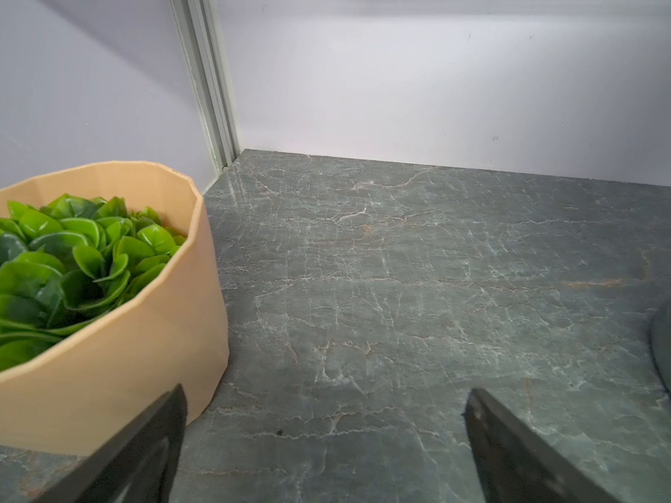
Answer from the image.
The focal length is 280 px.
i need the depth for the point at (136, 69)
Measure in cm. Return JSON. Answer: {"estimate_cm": 29.6}
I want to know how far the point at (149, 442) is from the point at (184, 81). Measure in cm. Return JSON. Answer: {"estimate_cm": 42.1}
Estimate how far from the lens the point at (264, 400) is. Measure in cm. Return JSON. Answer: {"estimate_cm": 19.3}
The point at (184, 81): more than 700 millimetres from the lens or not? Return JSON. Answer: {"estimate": false}
